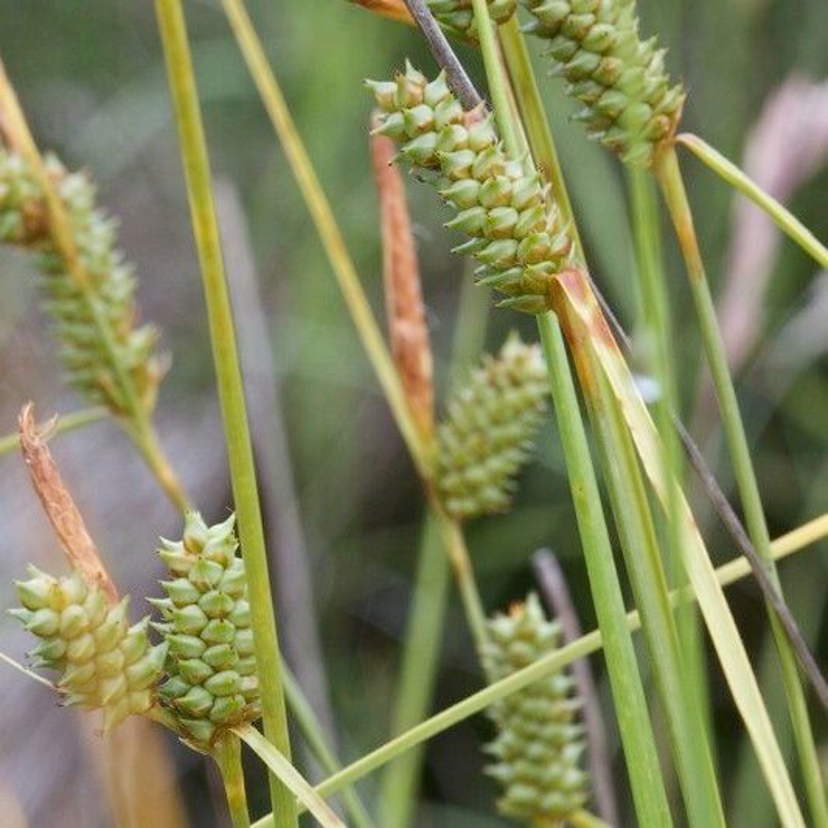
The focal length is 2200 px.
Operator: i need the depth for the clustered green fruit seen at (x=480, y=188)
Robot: approx. 0.143 m
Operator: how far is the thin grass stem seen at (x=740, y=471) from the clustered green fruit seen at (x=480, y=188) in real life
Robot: approx. 0.036 m
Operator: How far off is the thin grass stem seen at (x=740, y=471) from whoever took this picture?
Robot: approx. 0.166 m
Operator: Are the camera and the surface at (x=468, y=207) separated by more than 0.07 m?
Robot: yes
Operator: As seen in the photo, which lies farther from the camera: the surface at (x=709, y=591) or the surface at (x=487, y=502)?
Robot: the surface at (x=487, y=502)
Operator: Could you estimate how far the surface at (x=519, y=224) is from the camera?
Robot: approx. 0.144 m
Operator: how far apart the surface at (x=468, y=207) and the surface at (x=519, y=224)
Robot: approx. 0.004 m
